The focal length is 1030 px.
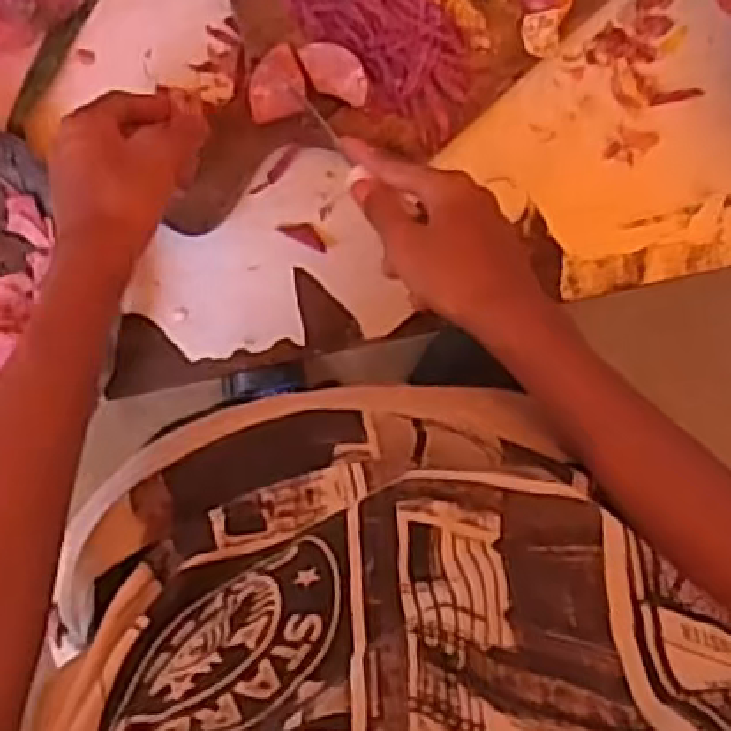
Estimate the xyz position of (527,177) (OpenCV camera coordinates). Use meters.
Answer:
(0.106, -0.123, 0.665)

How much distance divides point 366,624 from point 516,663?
0.157ft

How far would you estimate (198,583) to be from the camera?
0.376 metres

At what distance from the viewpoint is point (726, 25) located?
0.673m

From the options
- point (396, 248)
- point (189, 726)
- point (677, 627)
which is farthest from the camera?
point (396, 248)

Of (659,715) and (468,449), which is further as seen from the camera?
(468,449)

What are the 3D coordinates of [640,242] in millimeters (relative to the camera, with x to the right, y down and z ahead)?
(184, -82, 674)

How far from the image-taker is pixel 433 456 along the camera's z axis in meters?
0.445

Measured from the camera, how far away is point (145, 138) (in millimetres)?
547

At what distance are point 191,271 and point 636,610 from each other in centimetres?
38.5

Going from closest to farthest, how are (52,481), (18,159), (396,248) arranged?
(52,481) → (396,248) → (18,159)

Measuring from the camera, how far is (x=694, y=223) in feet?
2.215

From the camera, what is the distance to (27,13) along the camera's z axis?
2.009 ft

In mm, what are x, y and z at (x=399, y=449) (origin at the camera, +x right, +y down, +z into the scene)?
(15, 36, 443)

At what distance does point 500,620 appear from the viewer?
0.328 m

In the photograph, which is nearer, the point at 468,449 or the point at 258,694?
the point at 258,694

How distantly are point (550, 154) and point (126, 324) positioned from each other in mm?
292

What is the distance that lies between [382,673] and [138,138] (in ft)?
1.165

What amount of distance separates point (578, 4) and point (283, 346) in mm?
294

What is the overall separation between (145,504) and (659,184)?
1.355ft

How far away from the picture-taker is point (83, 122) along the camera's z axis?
55.5cm

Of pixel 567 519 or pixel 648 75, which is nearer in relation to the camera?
pixel 567 519

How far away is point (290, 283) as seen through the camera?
0.658 m
